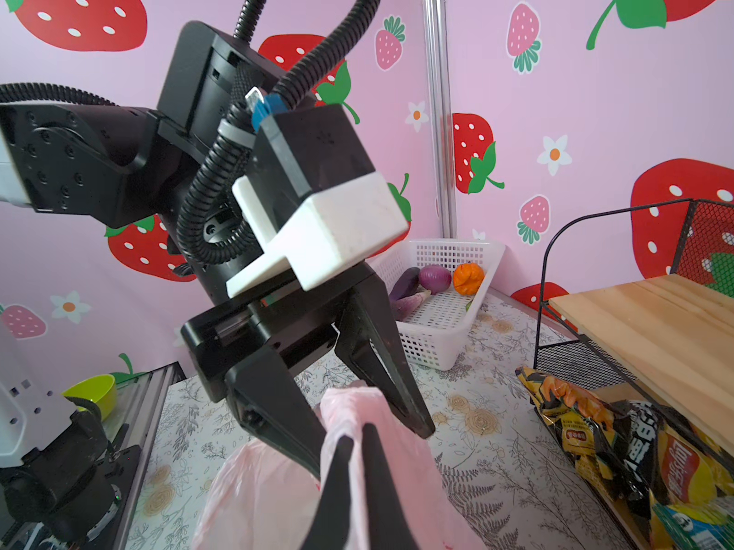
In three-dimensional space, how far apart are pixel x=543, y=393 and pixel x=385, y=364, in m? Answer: 0.283
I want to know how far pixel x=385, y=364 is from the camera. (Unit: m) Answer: 0.158
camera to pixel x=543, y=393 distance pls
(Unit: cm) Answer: 35.4
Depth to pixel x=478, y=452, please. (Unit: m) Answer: 0.402
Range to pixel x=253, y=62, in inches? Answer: 5.7
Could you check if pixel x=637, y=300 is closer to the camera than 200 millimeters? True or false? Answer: False
